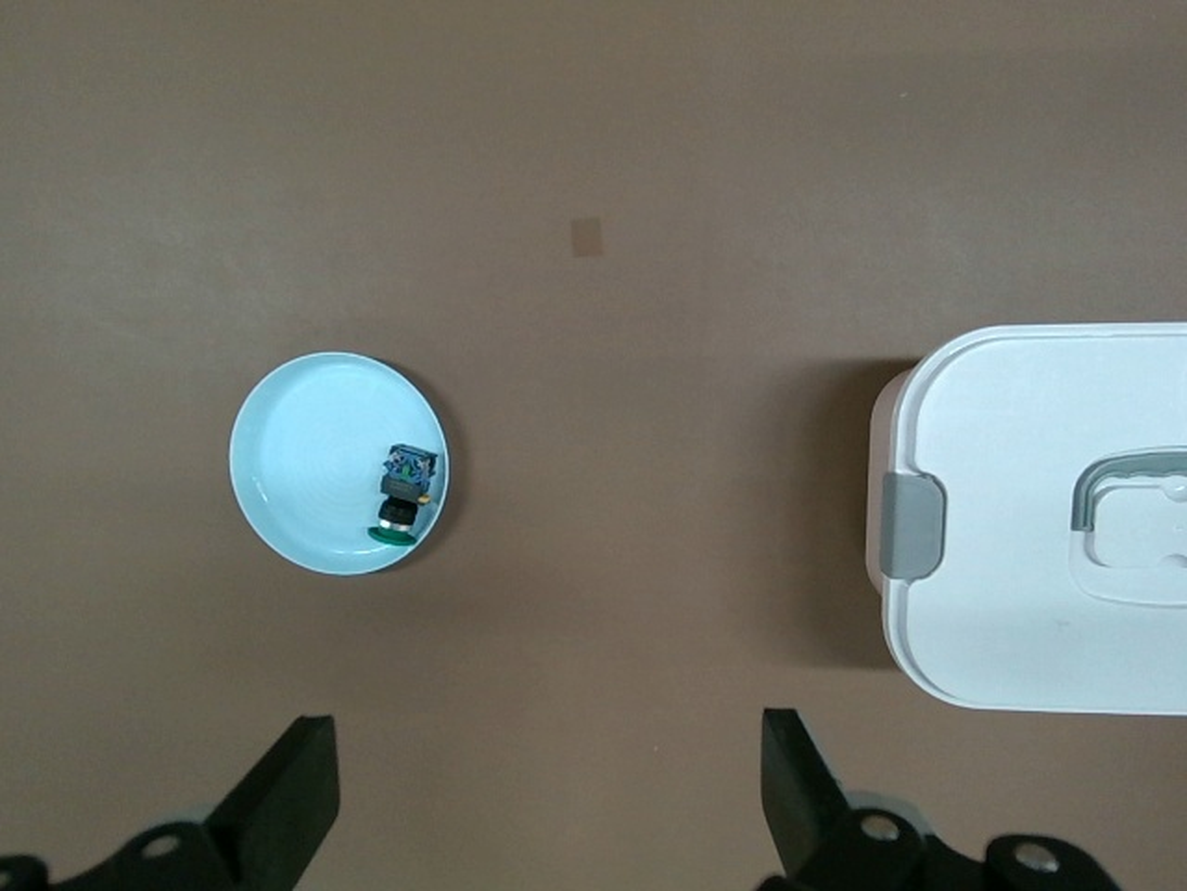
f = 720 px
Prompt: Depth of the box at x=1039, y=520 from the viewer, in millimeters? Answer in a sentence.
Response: In this image, the depth of the box at x=1039, y=520 is roughly 425 mm.

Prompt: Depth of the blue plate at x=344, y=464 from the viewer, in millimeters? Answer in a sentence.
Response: In this image, the depth of the blue plate at x=344, y=464 is roughly 607 mm.

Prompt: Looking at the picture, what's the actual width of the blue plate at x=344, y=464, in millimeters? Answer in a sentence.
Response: In reality, the blue plate at x=344, y=464 is 185 mm wide.

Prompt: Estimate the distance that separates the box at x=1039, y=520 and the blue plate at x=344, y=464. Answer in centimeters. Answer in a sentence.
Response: The box at x=1039, y=520 and the blue plate at x=344, y=464 are 51.2 cm apart.

